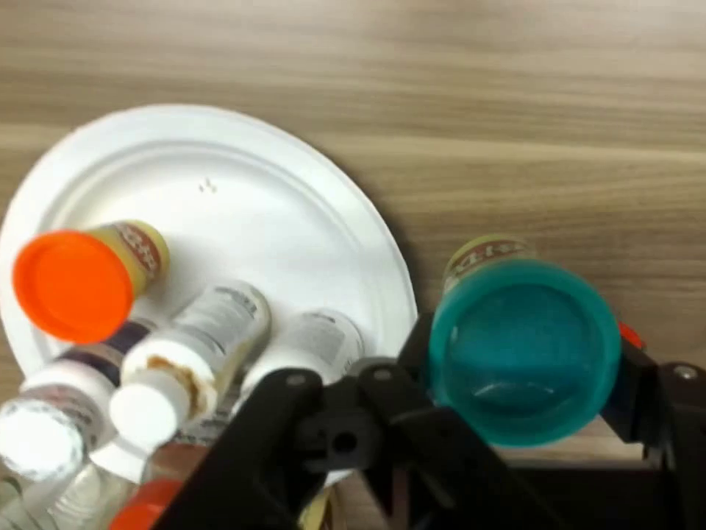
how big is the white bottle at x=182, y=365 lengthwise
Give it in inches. At full length, the white bottle at x=182, y=365 measures close to 3.7 inches.
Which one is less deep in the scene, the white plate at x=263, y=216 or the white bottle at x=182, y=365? In the depth comparison of the white plate at x=263, y=216 and the white bottle at x=182, y=365, the closer one is the white bottle.
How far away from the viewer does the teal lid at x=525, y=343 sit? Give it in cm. Looking through the camera, the teal lid at x=525, y=343 is about 15.9 centimeters away.
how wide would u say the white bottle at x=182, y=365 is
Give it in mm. A gripper closing on the white bottle at x=182, y=365 needs an opening of about 37 millimeters.
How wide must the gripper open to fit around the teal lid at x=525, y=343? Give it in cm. To grasp the teal lid at x=525, y=343, the gripper must open about 5.1 centimeters.
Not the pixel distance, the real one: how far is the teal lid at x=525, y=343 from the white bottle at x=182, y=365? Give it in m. A string stretched from the teal lid at x=525, y=343 to the white bottle at x=182, y=365 would measure 0.142 meters.
